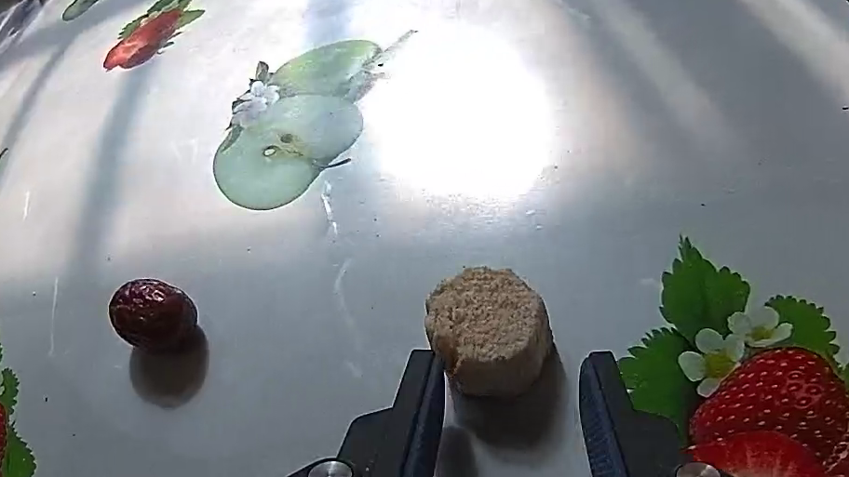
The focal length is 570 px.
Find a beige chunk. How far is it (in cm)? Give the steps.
Location: (486, 321)
Opposite edges: (458, 273), (525, 389)
Span in the image = √((525 − 458)² + (389 − 273)²) = 134 px
Real span ≈ 3.0 cm
Distance = focal length × real span ÷ span in the image = 570 × 3.0 ÷ 134 = 12.8 cm
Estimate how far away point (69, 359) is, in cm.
15.1
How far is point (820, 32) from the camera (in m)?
0.193
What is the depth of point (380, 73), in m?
0.211
